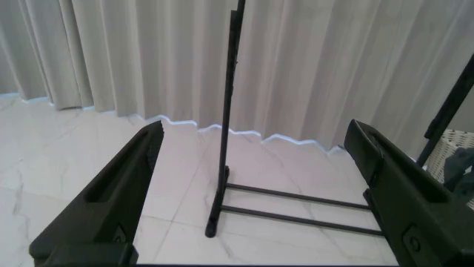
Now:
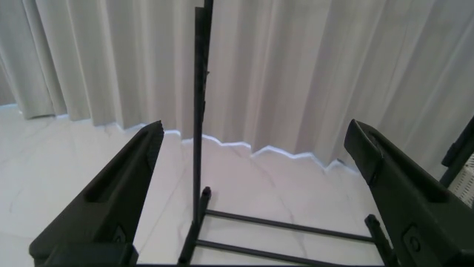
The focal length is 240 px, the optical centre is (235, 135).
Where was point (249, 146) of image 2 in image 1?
[259, 134]
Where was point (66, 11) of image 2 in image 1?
[98, 13]
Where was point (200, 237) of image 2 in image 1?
[224, 204]
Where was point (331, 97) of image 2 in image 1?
[332, 89]
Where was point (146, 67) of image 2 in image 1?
[167, 62]
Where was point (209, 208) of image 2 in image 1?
[229, 182]
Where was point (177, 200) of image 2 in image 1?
[200, 177]
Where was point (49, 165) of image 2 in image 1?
[85, 148]
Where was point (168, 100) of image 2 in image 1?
[186, 93]
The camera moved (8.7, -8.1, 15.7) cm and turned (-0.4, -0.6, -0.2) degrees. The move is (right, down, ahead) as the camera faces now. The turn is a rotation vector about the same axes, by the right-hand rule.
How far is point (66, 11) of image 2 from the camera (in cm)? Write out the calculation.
In image 1: (98, 13)
Lens distortion: small
Corrected for the turn = (98, 13) rotated by (0.4, 0.6, 0.2) degrees = (101, 11)
Shift in x = 101 − 66 = 35 px
Pixels from centre = 101 − 235 = -134 px
Depth = (focal length × move right − pixels from centre × move ahead) ÷ shift = (240 × 8.7 − (-134) × 15.7) ÷ 35 = (2088 − (-2103.8)) ÷ 35 = 4191.8 ÷ 35 = 119.8 cm
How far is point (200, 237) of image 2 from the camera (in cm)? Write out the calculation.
In image 1: (224, 204)
Lens distortion: small
Corrected for the turn = (224, 204) rotated by (0.4, 0.6, 0.2) degrees = (226, 202)
Shift in y = 202 − 237 = -35 px
Pixels from centre = 202 − 135 = 67 px
Depth = (focal length × move down − pixels from centre × move ahead) ÷ shift = (240 × (-8.1) − 67 × 15.7) ÷ (-35) = (-1944 − 1051.9) ÷ (-35) = -2995.9 ÷ (-35) = 85.6 cm
